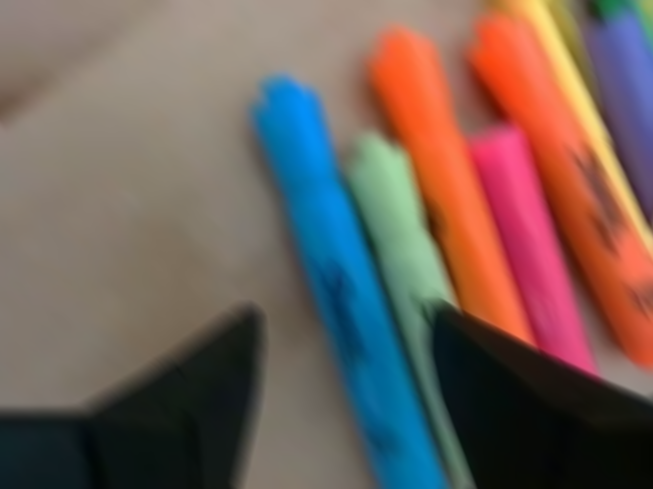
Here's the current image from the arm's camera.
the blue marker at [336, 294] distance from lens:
0.12 m.
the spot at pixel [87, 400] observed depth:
0.12 m.
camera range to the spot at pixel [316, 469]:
0.14 m.
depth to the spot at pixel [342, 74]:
0.14 m.
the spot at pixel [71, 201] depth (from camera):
0.12 m.
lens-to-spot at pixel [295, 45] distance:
0.13 m.
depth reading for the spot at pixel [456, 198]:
0.13 m.
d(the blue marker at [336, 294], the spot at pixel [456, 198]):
0.04 m.
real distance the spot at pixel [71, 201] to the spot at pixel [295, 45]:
0.08 m.
